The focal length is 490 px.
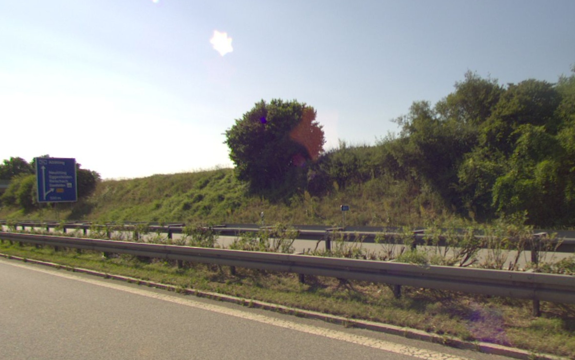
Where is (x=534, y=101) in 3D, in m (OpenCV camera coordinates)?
(12.29, -3.80, 23.43)

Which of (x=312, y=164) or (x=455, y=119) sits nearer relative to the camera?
(x=455, y=119)

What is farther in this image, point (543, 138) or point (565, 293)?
point (543, 138)

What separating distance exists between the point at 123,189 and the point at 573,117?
5576 centimetres

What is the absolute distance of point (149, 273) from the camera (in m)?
11.4

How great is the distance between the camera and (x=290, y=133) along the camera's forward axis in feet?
129

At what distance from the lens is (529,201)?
67.8 feet

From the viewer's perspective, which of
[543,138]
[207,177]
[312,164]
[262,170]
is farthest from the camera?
[207,177]

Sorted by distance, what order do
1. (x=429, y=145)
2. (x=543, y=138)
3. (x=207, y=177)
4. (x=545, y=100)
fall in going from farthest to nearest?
(x=207, y=177)
(x=429, y=145)
(x=545, y=100)
(x=543, y=138)

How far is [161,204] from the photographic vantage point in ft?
167

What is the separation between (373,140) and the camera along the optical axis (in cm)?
3199

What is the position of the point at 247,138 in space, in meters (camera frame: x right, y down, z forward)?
(-3.08, -3.21, 40.18)

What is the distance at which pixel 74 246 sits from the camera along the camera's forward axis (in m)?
14.9

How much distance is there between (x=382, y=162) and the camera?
31549mm

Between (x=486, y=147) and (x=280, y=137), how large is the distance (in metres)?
18.1

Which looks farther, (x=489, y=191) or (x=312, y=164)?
(x=312, y=164)

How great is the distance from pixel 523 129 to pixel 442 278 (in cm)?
1812

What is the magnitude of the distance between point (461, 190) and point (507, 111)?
433cm

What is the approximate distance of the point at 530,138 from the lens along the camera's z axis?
2102 centimetres

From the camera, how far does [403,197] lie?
2835 centimetres

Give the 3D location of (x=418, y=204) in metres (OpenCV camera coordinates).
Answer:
(7.40, 1.35, 26.99)

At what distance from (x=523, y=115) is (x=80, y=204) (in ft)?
207

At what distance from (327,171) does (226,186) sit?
14155 millimetres
